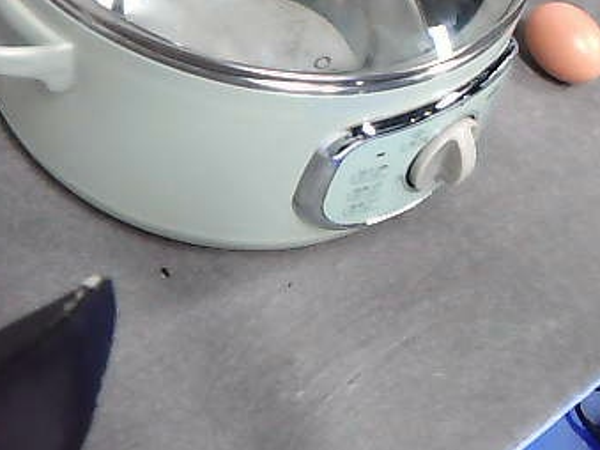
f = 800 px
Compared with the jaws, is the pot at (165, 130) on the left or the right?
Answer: left
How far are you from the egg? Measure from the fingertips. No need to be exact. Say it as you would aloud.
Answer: forty centimetres
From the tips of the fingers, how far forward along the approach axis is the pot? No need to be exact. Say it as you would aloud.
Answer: sixteen centimetres
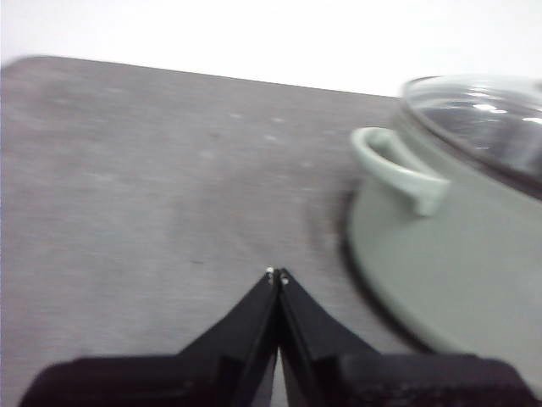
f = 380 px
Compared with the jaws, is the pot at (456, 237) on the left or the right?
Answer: right
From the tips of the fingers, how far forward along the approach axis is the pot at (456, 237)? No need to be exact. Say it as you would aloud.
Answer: eight centimetres
